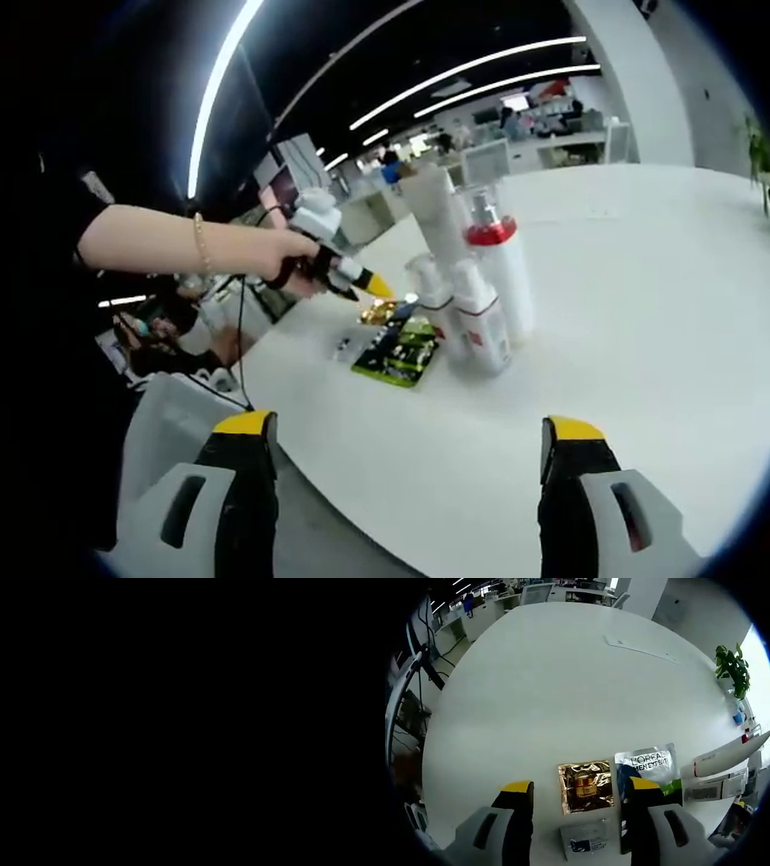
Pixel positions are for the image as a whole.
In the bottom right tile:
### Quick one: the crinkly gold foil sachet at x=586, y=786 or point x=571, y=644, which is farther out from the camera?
Point x=571, y=644.

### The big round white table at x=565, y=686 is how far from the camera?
Roughly 20.1 cm.

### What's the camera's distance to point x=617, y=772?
Roughly 14.9 cm.

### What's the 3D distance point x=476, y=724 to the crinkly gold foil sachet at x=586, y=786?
Roughly 19.0 cm.

